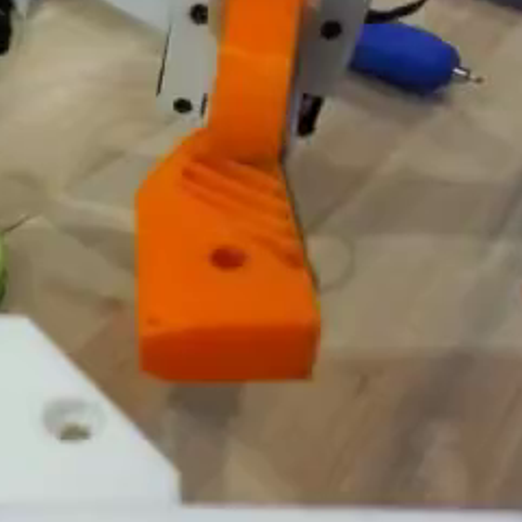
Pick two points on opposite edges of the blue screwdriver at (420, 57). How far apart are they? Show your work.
True size: about 4.4 cm
Edges: (410, 89), (429, 33)
Apparent size = sqrt((429 - 410)^2 + (89 - 33)^2) = 59 px
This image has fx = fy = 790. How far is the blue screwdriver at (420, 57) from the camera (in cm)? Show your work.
Depth = focal length * true size / apparent size = 790 * 4.4 / 59 = 58.9 cm
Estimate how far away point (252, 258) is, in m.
0.185
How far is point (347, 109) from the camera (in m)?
0.598
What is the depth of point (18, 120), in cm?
54.6
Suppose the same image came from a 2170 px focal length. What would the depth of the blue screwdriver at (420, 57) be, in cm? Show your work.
Depth = focal length * true size / apparent size = 2170 * 4.4 / 59 = 161.8 cm
